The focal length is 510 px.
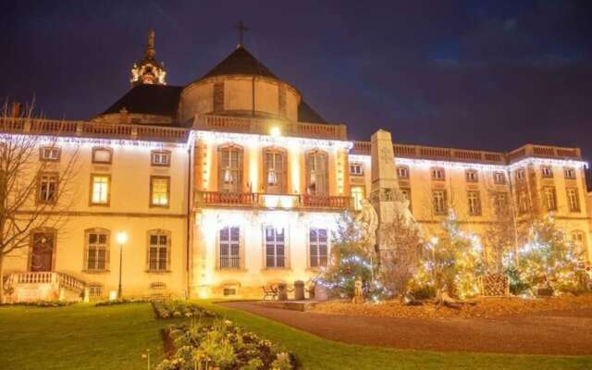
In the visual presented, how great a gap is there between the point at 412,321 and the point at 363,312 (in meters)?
2.52

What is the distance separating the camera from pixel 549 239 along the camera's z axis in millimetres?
20672

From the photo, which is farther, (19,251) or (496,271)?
(19,251)

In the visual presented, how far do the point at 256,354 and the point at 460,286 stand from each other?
10.9 metres

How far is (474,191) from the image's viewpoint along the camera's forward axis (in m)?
41.0

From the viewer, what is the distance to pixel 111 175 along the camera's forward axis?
105 feet

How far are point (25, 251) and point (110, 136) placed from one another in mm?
8390

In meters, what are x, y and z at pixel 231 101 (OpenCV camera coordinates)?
(-4.45, -5.79, 35.31)

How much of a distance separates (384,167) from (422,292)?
5709mm

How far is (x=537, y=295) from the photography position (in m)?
18.7

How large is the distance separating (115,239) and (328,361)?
84.8 ft

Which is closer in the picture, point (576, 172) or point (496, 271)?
point (496, 271)

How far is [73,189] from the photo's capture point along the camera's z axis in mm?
30922

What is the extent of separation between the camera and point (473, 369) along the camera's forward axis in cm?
751

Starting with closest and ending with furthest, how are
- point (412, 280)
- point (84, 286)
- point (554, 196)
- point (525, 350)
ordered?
point (525, 350), point (412, 280), point (84, 286), point (554, 196)

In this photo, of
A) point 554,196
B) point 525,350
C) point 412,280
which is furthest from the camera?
point 554,196

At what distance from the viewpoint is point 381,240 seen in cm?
1892

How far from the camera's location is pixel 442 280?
16719 millimetres

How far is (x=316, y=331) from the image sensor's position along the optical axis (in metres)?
11.6

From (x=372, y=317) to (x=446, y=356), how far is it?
20.1 feet

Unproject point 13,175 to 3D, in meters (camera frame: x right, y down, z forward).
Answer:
(-11.95, -0.41, 21.59)

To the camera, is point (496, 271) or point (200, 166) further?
point (200, 166)

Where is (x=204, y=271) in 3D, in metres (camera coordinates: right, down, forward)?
(-5.22, 4.95, 29.23)
